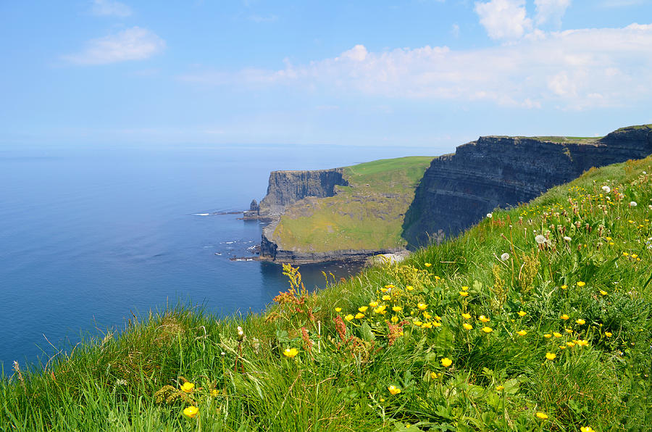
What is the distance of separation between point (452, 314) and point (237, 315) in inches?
120

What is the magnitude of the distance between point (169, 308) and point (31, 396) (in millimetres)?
1883

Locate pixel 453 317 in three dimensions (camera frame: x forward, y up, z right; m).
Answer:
(3.84, -1.13, 1.43)

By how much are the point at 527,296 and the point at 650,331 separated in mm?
1123

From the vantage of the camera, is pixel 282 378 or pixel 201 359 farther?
pixel 201 359

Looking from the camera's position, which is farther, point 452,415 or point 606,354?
point 606,354

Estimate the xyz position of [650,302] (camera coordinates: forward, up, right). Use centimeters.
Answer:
(379, -95, 357)

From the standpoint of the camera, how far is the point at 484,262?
5.88 metres

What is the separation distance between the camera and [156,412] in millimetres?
2406

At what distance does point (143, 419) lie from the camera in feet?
8.04

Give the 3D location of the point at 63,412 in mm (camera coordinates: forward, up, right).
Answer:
(2961, -1688, -2262)

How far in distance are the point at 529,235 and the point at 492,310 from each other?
3437 mm

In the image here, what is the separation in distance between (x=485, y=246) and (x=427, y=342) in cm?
375

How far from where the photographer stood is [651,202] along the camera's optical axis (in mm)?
7617

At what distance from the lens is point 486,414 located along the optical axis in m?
2.61

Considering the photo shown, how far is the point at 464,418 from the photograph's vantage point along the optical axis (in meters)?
2.65

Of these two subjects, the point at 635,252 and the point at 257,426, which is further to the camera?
the point at 635,252

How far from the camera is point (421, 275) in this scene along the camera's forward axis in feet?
16.5

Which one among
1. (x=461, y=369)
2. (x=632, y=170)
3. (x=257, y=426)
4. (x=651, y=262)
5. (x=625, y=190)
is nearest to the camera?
(x=257, y=426)

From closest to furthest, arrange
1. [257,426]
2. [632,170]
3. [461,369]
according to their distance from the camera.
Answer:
[257,426], [461,369], [632,170]

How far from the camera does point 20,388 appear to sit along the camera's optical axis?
3264mm

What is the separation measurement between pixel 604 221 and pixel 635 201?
270 cm

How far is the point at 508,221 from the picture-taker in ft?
29.7
